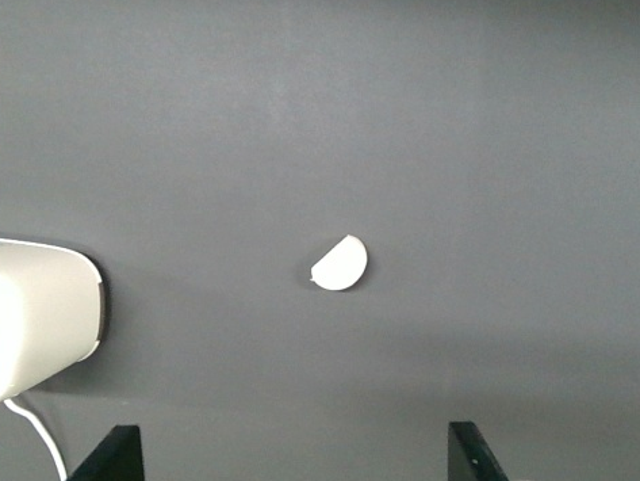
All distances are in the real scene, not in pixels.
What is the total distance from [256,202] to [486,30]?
303 millimetres

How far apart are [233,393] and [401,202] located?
0.295m

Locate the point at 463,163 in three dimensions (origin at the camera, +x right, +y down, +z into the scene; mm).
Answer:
(153, -82, 559)

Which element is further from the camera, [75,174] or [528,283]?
[75,174]

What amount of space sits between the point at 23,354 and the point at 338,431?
34.0 centimetres

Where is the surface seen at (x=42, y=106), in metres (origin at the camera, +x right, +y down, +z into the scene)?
(-0.316, -0.153, 0.606)

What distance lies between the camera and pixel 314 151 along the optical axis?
0.576 metres

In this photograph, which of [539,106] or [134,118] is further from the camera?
[134,118]

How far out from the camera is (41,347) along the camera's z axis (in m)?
0.500

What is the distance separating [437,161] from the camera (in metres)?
0.562

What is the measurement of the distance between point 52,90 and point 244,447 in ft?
1.540

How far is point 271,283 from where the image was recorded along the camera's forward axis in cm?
59.7

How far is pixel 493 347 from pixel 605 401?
138mm

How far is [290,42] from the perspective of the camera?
568mm

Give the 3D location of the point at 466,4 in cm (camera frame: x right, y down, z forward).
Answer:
(15.1, -24.3, 54.4)

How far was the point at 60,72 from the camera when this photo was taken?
23.62 inches

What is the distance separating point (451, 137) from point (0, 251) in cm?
49.5

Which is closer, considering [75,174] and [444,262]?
[444,262]

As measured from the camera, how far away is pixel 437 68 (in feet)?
1.814

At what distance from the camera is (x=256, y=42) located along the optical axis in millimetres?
572

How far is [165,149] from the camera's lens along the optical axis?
595 mm
